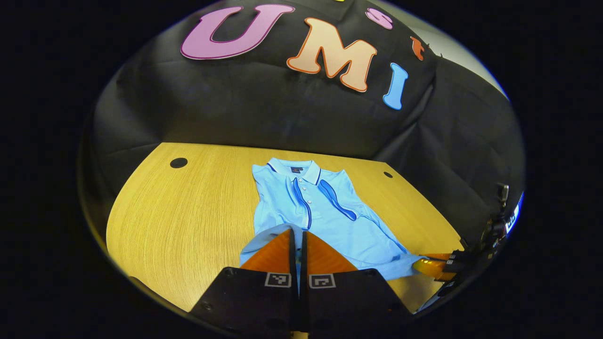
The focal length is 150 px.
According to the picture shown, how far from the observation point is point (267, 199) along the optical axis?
0.930 ft

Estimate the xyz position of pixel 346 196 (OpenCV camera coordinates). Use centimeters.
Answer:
(11.4, 7.0, 37.4)

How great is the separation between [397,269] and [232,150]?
53.9cm

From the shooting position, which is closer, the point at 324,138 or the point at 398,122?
the point at 324,138

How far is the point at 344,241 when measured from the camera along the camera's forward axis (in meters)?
0.25

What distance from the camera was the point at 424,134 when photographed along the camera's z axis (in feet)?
2.22

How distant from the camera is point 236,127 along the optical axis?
1.376 feet

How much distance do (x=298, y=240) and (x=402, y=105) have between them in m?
0.80

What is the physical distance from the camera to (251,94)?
367 millimetres

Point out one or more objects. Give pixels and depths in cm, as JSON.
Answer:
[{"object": "light blue polo shirt", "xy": [330, 221], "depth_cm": 28.5}, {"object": "wooden table", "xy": [188, 212], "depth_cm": 20.7}]

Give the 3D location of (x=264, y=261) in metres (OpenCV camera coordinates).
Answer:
(-0.025, 0.068, 0.084)

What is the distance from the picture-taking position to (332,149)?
1.949 feet

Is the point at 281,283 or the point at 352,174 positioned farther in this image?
the point at 352,174

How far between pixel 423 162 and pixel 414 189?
32.7cm

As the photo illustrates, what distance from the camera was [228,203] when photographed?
0.858 feet

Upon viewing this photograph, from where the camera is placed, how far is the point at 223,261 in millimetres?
160

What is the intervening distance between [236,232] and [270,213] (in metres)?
0.07
